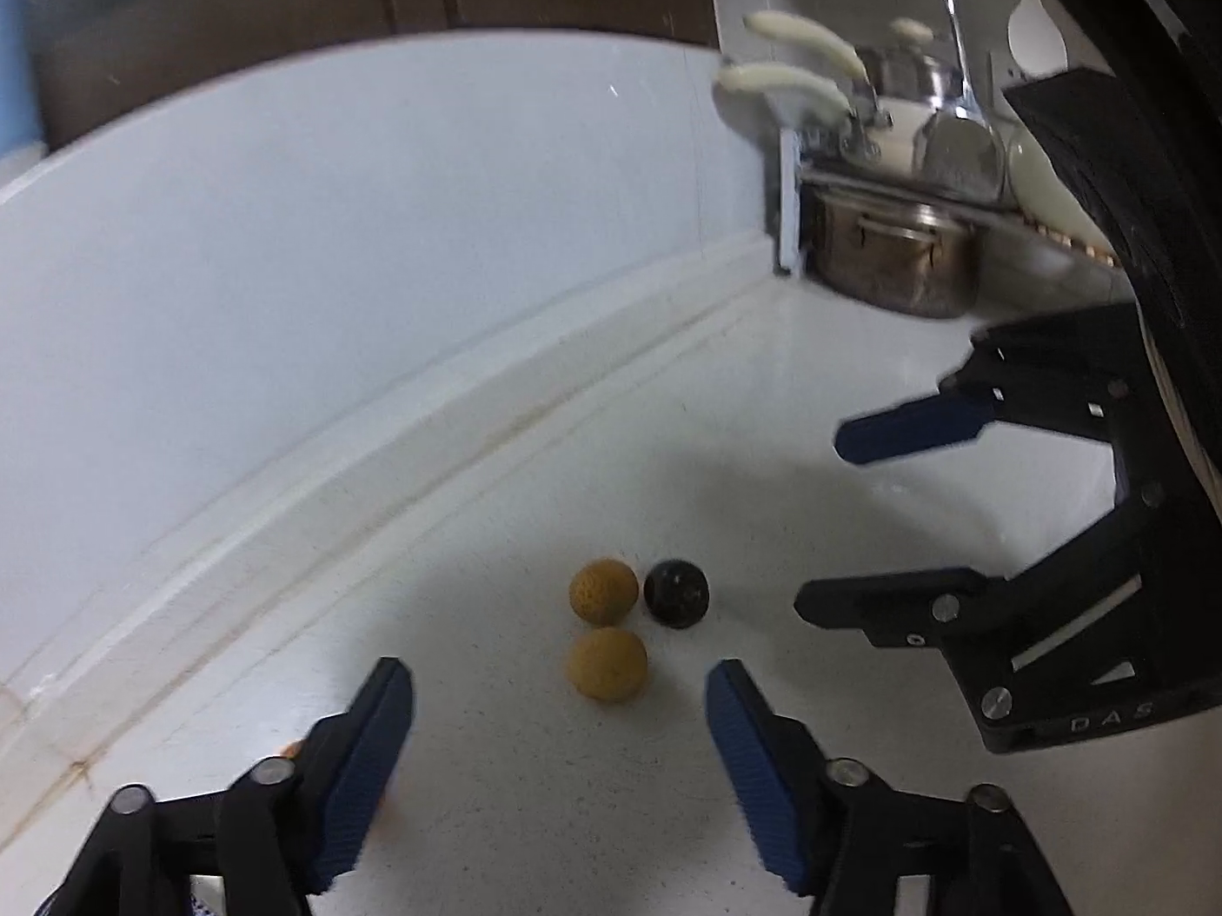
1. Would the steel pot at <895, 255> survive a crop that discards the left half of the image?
yes
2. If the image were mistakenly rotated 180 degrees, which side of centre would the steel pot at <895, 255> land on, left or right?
left
